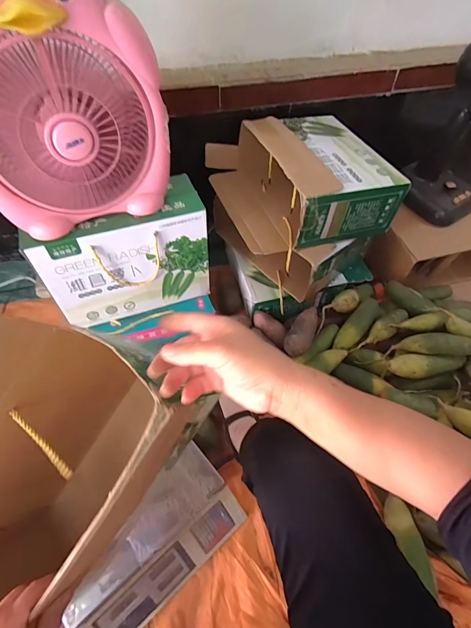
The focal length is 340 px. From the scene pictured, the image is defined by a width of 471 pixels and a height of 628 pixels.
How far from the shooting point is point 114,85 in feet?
2.050

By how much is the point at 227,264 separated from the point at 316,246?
41.9 cm

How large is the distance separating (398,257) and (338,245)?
0.306 metres

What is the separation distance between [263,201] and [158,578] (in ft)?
2.874

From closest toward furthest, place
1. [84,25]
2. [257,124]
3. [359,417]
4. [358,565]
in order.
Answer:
[359,417] → [358,565] → [84,25] → [257,124]

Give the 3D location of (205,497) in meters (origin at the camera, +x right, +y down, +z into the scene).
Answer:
(-0.059, 0.360, 0.669)

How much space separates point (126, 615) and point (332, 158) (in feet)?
3.284

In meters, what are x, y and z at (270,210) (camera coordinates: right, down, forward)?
(0.090, -0.269, 0.892)

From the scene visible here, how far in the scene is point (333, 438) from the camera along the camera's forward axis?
0.991 feet

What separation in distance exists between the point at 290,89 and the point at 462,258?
80.5cm

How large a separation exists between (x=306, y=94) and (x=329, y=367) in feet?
2.534

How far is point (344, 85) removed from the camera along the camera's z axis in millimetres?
964

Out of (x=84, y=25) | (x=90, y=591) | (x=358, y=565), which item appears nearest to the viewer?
(x=358, y=565)

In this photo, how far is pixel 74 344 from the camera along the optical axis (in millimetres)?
390

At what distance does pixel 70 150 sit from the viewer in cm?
54.5

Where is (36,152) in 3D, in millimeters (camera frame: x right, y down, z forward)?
(-325, -263, 557)

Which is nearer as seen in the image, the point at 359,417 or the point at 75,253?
the point at 359,417

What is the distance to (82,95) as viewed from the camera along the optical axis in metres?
0.523

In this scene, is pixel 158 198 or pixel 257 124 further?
pixel 257 124

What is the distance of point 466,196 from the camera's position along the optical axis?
3.420 feet

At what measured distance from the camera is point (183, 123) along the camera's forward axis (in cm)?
115.6

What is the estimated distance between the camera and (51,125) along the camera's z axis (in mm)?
521
